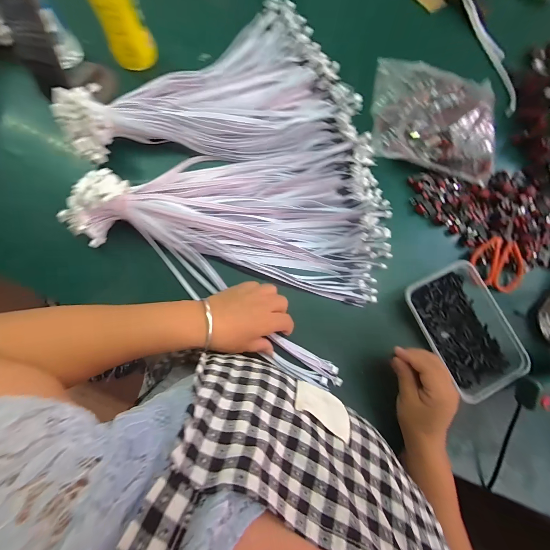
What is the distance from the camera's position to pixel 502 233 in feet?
1.286

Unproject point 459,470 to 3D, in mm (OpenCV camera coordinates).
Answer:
(246, 261, 352)

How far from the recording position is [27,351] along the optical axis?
221 millimetres

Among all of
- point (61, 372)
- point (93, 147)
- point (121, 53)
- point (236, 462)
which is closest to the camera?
point (236, 462)

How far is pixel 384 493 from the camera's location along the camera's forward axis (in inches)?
8.46

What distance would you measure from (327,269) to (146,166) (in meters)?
0.350

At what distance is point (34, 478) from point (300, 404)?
178 millimetres

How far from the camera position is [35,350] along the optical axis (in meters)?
0.224

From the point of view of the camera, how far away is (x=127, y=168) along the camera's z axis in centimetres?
43.6

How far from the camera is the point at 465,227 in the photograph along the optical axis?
15.92 inches

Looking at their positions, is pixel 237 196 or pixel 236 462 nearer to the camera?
pixel 236 462

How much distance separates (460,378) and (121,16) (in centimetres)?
67.1

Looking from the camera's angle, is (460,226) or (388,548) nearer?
(388,548)

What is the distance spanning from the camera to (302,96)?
42.5 centimetres

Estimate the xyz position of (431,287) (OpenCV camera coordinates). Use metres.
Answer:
(0.218, 0.017, 0.368)

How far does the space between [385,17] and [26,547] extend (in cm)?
84.7

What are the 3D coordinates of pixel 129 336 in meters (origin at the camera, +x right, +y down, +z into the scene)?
(-0.143, 0.060, 0.260)

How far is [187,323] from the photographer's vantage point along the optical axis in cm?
27.5

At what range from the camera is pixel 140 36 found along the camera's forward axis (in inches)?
15.49

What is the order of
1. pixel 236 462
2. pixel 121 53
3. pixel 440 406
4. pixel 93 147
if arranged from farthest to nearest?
1. pixel 121 53
2. pixel 93 147
3. pixel 440 406
4. pixel 236 462

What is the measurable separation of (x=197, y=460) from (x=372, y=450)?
0.526 feet

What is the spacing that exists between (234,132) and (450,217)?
36.0 cm
